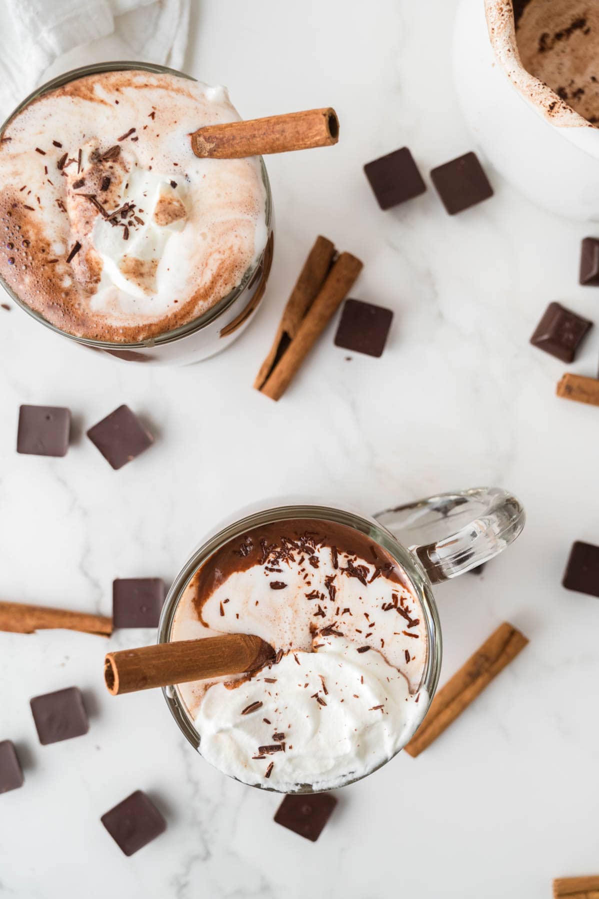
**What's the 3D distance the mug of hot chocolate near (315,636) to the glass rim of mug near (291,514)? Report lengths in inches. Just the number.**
1.5

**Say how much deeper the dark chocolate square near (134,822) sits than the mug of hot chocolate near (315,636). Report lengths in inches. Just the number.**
2.8

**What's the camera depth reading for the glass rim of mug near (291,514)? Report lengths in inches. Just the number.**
13.4

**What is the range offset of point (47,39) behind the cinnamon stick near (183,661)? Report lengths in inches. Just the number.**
2.7

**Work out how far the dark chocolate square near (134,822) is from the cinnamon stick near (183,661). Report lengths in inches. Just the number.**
5.1

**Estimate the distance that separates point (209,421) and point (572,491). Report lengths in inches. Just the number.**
5.4

